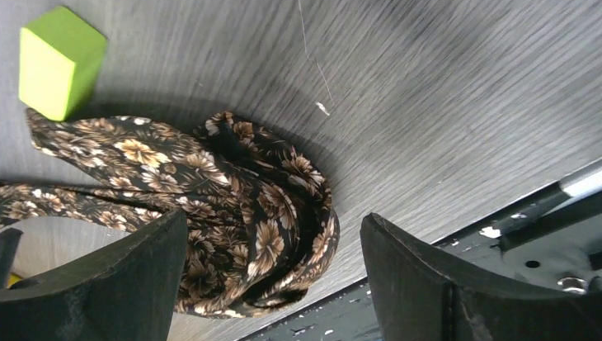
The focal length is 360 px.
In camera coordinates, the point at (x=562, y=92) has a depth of 13.0 centimetres.
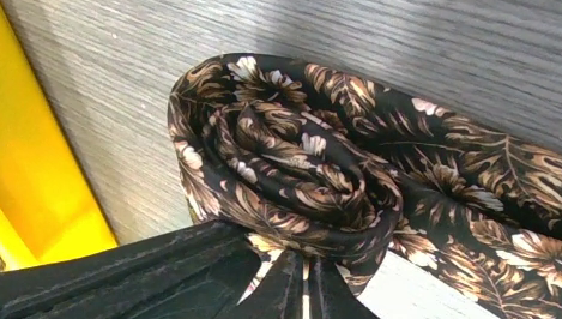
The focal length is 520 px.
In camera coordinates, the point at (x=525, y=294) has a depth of 12.1 centimetres.
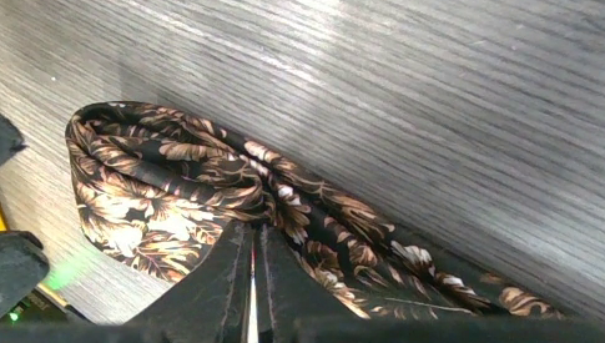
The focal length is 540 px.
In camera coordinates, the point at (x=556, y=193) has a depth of 10.2 centimetres.
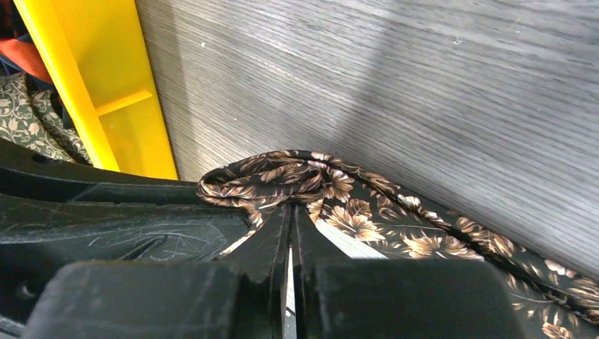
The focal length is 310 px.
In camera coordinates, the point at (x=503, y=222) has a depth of 11.5 centimetres.
